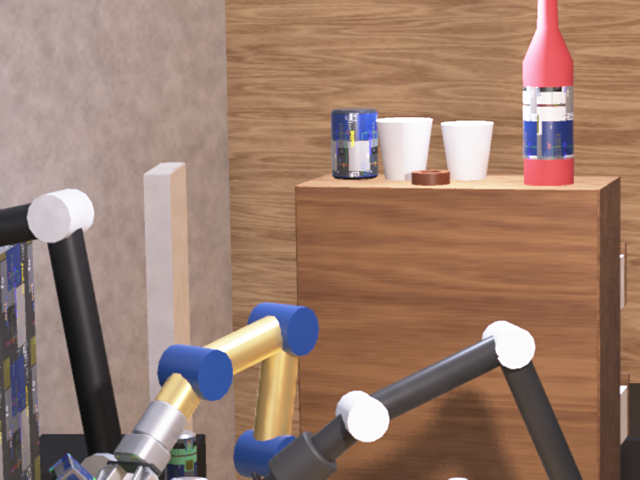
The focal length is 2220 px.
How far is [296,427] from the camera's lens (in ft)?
22.37

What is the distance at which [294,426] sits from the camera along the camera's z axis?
682.2 centimetres

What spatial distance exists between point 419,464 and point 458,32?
10.077ft

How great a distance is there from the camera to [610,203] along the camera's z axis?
3.40m

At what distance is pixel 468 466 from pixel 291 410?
323 mm

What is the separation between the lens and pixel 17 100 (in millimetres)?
6024

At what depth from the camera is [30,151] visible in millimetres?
6080

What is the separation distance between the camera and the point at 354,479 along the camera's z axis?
3.46 meters

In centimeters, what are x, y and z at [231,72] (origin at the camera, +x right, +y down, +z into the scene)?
(-27.1, -51.3, 680.0)

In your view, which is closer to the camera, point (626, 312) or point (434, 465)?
point (434, 465)

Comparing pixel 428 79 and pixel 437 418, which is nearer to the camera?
pixel 437 418

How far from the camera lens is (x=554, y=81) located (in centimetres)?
334.0

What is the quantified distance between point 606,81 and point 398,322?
282.8cm

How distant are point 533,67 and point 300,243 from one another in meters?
0.45

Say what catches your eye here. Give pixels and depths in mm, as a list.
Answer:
- can (354, 143): 3497 mm

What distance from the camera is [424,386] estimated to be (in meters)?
2.91

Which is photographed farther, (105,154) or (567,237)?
(105,154)

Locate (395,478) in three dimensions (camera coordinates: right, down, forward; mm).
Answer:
(117, 369, 3437)
